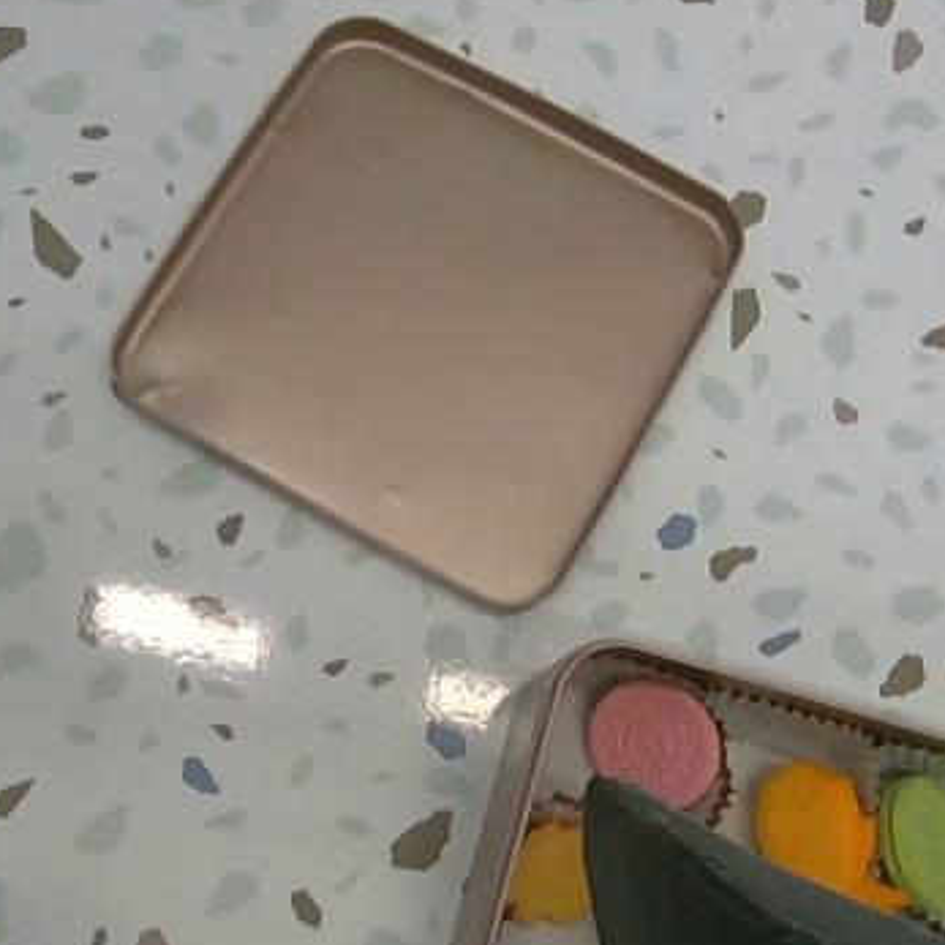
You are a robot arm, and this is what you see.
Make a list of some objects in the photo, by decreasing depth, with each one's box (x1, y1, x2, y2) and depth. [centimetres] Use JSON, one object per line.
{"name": "rectangular metal tin", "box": [112, 19, 741, 610], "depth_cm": 40.2}
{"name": "white paper liner", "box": [534, 654, 741, 825], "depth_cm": 36.5}
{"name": "white paper liner", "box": [708, 692, 880, 855], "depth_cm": 36.1}
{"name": "pink round cookie", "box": [588, 681, 722, 809], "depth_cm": 34.6}
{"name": "orange cookie", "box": [757, 760, 907, 912], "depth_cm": 34.4}
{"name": "orange cookie", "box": [509, 820, 591, 926], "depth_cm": 34.4}

